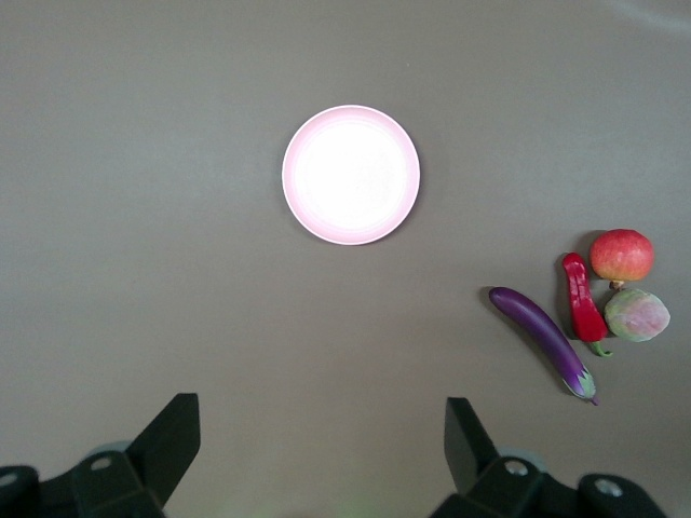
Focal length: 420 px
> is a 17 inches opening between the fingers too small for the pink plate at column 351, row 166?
no
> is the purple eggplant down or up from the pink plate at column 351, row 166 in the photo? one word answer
down
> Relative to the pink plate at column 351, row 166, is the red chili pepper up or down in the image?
down
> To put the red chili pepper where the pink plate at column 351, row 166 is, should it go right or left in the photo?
left
